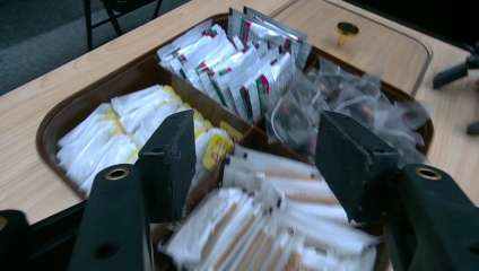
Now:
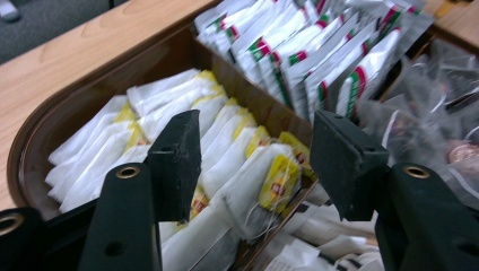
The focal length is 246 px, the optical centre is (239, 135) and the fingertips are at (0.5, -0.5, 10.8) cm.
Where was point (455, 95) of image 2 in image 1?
[330, 90]
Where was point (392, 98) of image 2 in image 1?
[285, 93]
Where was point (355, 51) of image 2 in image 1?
[265, 66]
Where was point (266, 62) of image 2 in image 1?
[205, 76]
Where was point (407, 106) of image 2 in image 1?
[294, 97]
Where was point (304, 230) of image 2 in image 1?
[236, 183]
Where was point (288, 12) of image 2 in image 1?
[223, 45]
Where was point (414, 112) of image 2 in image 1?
[298, 101]
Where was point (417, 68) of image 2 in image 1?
[307, 75]
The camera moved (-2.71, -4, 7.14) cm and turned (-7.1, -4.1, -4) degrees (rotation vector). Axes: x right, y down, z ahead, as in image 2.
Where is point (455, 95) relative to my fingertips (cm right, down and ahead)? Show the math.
Same point in image 1: (330, 90)
Lens distortion: small
Corrected for the turn = (330, 90) rotated by (7.1, 4.1, 4) degrees = (358, 63)
Disparity in x = 358 - 455 = -97 px
Pixels from centre = 358 - 239 = 119 px
Depth = (focal length × move right - pixels from centre × move ahead) / disparity = (246 × (-2.71) - 119 × 7.14) / (-97) = (-666.66 - 849.66) / (-97) = -1516.32 / (-97) = 15.6 cm
Right of the camera ≈ 13.9 cm
Down from the camera ≈ -2.6 cm
From the fingertips = (right, down, depth) - fingertips = (13.9, -2.6, 15.6) - (0.5, -0.5, 10.8) = (13.4, -2.1, 4.8) cm
Between the fingers? no
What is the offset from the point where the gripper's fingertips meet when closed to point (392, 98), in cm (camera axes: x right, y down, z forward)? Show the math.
Same point in image 1: (285, 93)
Lens distortion: small
Corrected for the turn = (285, 93) rotated by (7.1, 4.1, 4) degrees = (309, 64)
Disparity in x = 309 - 392 = -83 px
Pixels from centre = 309 - 239 = 70 px
Depth = (focal length × move right - pixels from centre × move ahead) / disparity = (246 × (-2.71) - 70 × 7.14) / (-83) = (-666.66 - 499.8) / (-83) = -1166.46 / (-83) = 14.1 cm
Right of the camera = (x - centre x) × depth / focal length = (392 - 239) × 14.1 / 246 = 8.8 cm
Down from the camera = (y - centre y) × depth / focal length = (98 - 135) × 14.1 / 246 = -2.1 cm
From the fingertips = (right, down, depth) - fingertips = (8.8, -2.1, 14.1) - (0.5, -0.5, 10.8) = (8.3, -1.6, 3.3) cm
Between the fingers? no
